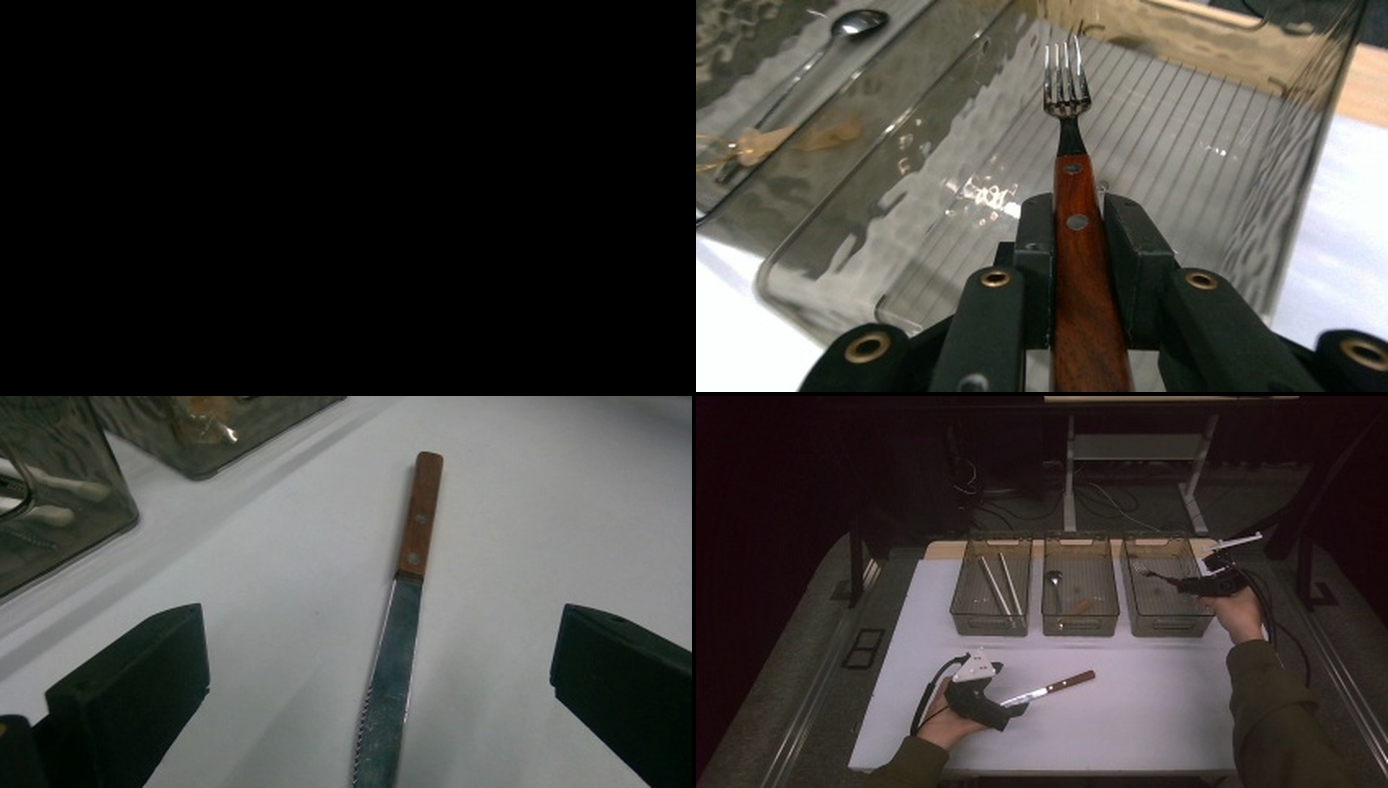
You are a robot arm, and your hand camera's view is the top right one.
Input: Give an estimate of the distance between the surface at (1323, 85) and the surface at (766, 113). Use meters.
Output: 0.353 meters.
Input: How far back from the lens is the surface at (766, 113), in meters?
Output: 0.268 meters.
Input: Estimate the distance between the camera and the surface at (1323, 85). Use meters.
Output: 0.158 meters.
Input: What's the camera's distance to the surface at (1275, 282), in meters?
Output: 0.112 meters.
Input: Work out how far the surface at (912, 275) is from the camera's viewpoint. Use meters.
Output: 0.200 meters.
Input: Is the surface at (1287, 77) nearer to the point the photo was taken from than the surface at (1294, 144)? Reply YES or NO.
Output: NO.
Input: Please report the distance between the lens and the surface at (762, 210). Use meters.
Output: 0.153 meters.
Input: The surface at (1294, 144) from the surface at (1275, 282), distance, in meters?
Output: 0.079 meters.
